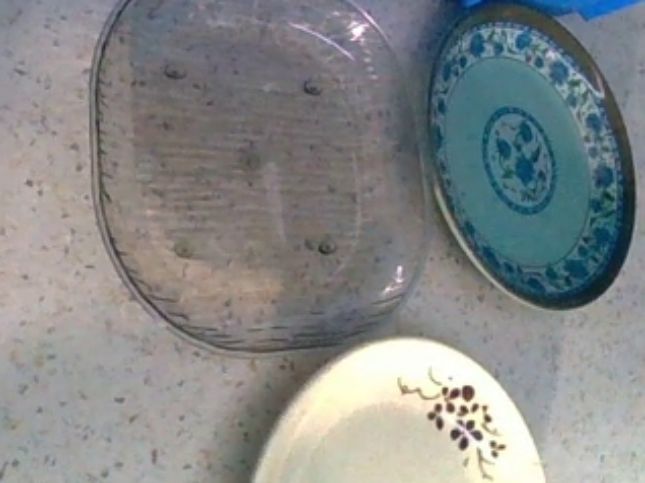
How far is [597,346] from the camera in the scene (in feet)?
1.350

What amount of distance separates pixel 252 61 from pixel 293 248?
0.075 meters

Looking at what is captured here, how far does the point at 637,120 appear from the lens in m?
0.467

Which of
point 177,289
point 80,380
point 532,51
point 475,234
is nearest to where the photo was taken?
point 80,380

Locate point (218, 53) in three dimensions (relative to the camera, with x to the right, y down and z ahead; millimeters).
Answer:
(-40, -72, 298)

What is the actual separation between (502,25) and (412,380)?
18.1cm

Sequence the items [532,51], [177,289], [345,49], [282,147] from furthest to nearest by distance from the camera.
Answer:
[532,51] > [345,49] > [282,147] > [177,289]

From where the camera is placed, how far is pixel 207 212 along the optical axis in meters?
0.287

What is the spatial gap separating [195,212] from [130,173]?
0.028 m

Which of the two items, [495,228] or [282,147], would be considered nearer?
[282,147]

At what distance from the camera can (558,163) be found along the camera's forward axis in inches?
16.07

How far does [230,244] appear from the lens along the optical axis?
291mm

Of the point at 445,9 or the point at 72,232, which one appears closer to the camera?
the point at 72,232

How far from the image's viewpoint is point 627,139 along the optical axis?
1.388 ft

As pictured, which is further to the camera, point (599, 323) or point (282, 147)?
point (599, 323)

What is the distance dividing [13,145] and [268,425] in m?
0.132

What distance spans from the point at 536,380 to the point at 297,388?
13.5 centimetres

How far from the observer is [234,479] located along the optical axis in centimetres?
28.1

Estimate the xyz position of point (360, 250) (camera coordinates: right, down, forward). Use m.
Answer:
(0.015, 0.003, 0.327)

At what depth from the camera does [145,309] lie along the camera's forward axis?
268 mm

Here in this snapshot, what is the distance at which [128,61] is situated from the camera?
0.903 feet

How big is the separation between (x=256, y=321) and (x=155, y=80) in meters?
0.095

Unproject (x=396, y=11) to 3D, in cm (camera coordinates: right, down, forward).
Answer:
(3.5, -10.7, 36.0)
